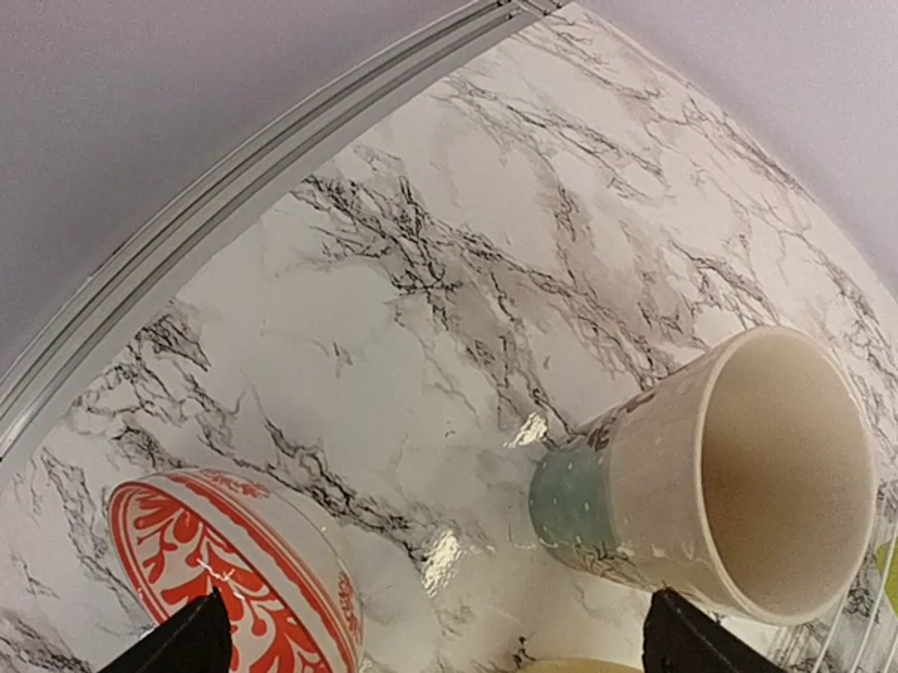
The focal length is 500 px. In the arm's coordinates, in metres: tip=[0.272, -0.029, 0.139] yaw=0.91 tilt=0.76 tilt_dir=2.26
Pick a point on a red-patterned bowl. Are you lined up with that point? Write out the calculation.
Red-patterned bowl: at (224, 512)
Where the gripper would land if lowered straight down: (376, 568)
Error right in the image ≈ -0.052 m
Error up in the image ≈ 0.023 m
Image right, in the arm's axes = (cos(yaw), sin(yaw)) = (cos(0.91), sin(0.91)) = (0.614, 0.790)
Image up, in the arm's axes = (-sin(yaw), cos(yaw)) = (-0.790, 0.614)
Move = error right · image right + error up · image up = -0.052 · (0.614, 0.790) + 0.023 · (-0.790, 0.614) = (-0.050, -0.027) m
New position = tip + move = (0.272, -0.029) + (-0.050, -0.027) = (0.222, -0.056) m
Length of the move = √((-0.050)² + (-0.027)²) = 0.057 m
Lined up (within 0.02 m)? 0.057 ≥ 0.02, so no
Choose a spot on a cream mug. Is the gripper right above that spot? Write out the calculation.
Cream mug: at (721, 487)
Where the gripper would land if lowered straight down: (376, 568)
Error right in the image ≈ 0.149 m
Error up in the image ≈ 0.028 m
Image right, in the arm's axes = (cos(yaw), sin(yaw)) = (cos(0.91), sin(0.91)) = (0.614, 0.790)
Image up, in the arm's axes = (-sin(yaw), cos(yaw)) = (-0.790, 0.614)
Move = error right · image right + error up · image up = 0.149 · (0.614, 0.790) + 0.028 · (-0.790, 0.614) = (0.069, 0.135) m
New position = tip + move = (0.272, -0.029) + (0.069, 0.135) = (0.341, 0.106) m
Length of the move = √(0.069² + 0.135²) = 0.152 m
Lined up (within 0.02 m)? 0.152 ≥ 0.02, so no
